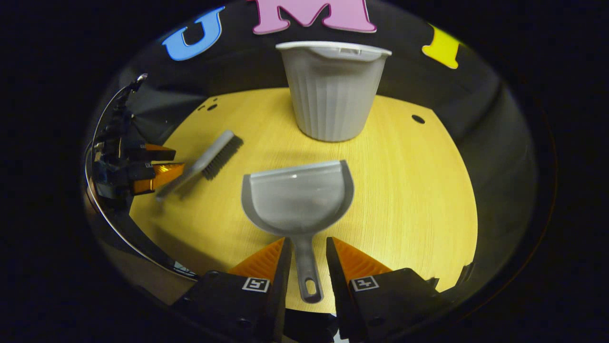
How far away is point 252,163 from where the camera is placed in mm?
337

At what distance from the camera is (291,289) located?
17.8 cm

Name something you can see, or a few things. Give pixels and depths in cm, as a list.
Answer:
- grey ribbed garbage bin (333, 90): 21.3 cm
- dustpan (298, 197): 27.6 cm

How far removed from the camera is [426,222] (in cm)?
22.4

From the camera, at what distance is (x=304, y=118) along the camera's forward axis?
0.309m

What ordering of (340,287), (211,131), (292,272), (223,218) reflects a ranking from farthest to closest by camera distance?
(211,131) > (223,218) > (292,272) > (340,287)

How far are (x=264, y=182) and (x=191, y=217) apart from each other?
8.17 inches

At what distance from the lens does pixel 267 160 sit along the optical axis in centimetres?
33.8

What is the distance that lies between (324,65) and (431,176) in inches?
13.88

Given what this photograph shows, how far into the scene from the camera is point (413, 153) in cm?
31.6

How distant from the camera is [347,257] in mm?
107

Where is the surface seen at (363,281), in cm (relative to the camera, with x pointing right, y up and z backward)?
(3.4, -7.1, -6.4)

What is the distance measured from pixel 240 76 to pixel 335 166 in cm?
60.4

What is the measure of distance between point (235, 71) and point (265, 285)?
28.93 inches

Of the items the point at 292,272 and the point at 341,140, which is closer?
the point at 292,272

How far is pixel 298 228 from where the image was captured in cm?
24.6

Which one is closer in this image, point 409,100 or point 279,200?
point 279,200

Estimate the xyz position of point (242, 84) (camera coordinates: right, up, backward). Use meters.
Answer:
(-0.281, 0.461, -0.525)
